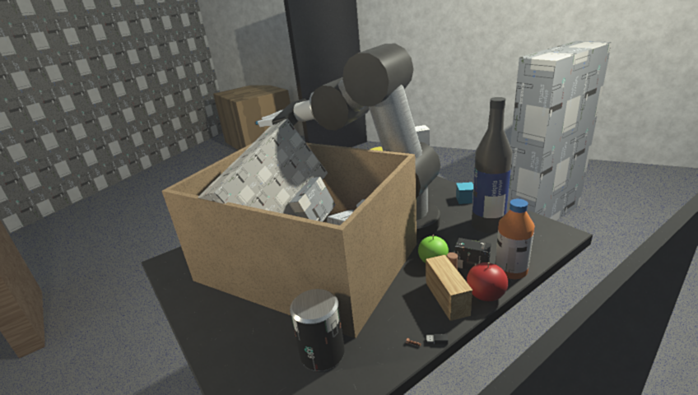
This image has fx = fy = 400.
Q1. What's the camera's distance to the box near column 472, row 253? Round it.
A1. about 79 centimeters

Q2. What's the camera's distance to point column 298, row 314? Round it.
A2. about 59 centimeters

Q3. What's the camera's distance to point column 497, row 256? Round it.
A3. about 78 centimeters

Q4. What's the camera's distance to the block near column 449, row 287? Round it.
A4. about 69 centimeters

Q5. What's the camera's distance to point column 438, row 294? Round it.
A5. about 73 centimeters

Q6. What's the camera's distance to point column 396, row 317? Round it.
A6. about 72 centimeters

Q7. what is distance of point column 258, row 298 to the camera
Round it.
A7. about 77 centimeters

Q8. Judge whether point column 479, row 262 lies more than 50 centimeters away from the camera.
A8. yes

